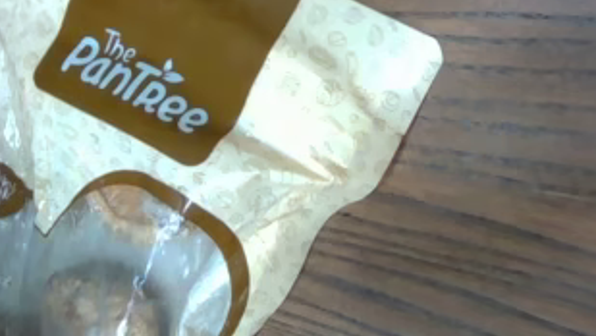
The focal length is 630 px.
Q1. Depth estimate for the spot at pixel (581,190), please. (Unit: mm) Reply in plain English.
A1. From the lens, the spot at pixel (581,190) is about 167 millimeters away.

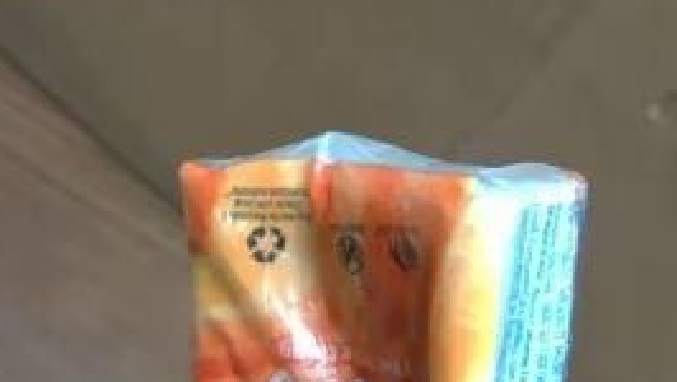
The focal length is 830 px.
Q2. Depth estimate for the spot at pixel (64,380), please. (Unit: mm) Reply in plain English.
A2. From the lens, the spot at pixel (64,380) is about 363 millimeters away.

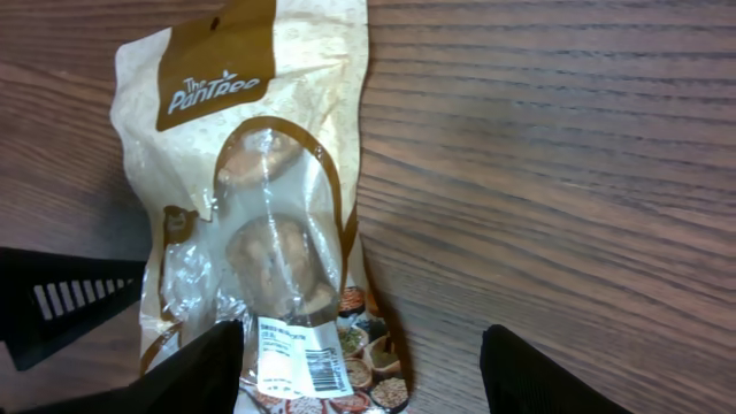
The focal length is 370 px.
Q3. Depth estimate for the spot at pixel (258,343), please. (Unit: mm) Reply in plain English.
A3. From the lens, the spot at pixel (258,343) is about 188 millimeters away.

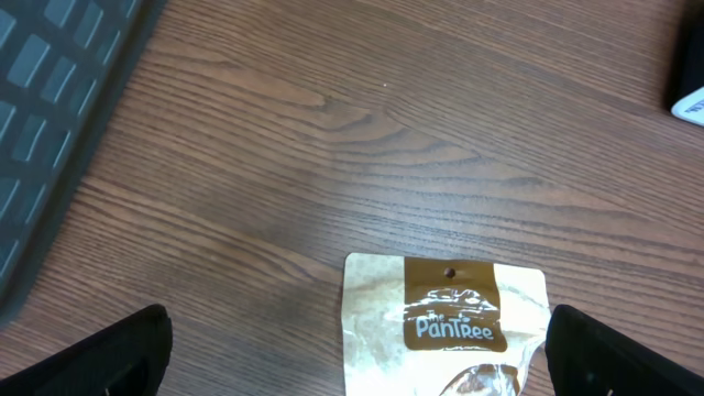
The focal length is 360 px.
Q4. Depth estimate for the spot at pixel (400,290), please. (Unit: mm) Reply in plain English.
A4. From the lens, the spot at pixel (400,290) is about 254 millimeters away.

